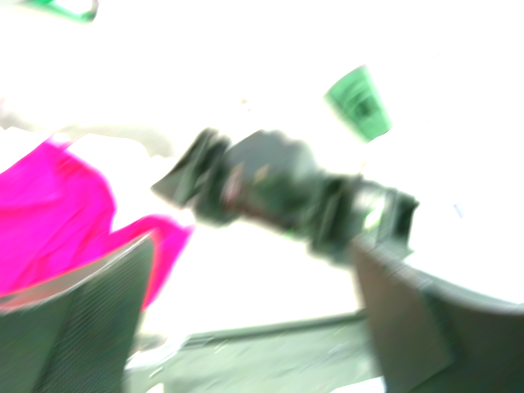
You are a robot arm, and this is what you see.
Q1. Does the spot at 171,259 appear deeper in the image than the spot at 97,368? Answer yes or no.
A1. Yes

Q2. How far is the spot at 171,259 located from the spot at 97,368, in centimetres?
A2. 32.3 cm

